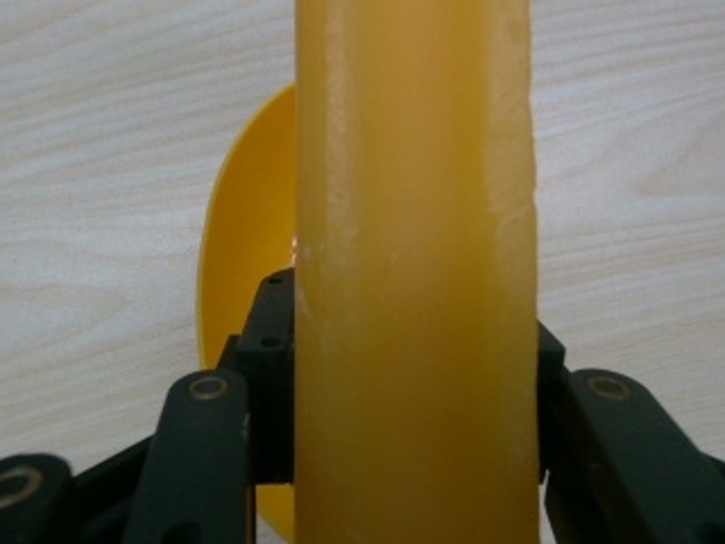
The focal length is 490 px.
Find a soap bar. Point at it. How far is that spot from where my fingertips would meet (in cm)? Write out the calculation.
Where the fingertips would meet: pixel (379, 304), depth ≈ 11.4 cm
Soap bar: pixel (415, 418), depth ≈ 6.3 cm
Ahead = object depth - fingertip depth = 6.3 - 11.4 = -5.1 cm
Right of the fingertips ≈ 0.0 cm
Down from the fingertips ≈ 1.1 cm
Total distance = √(ahead² + right² + down²) = √((-5.1)² + 0.0² + 1.1²) = 5.2 cm
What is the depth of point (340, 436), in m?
0.065
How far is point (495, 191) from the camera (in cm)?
6.6
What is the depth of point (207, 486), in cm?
5.5
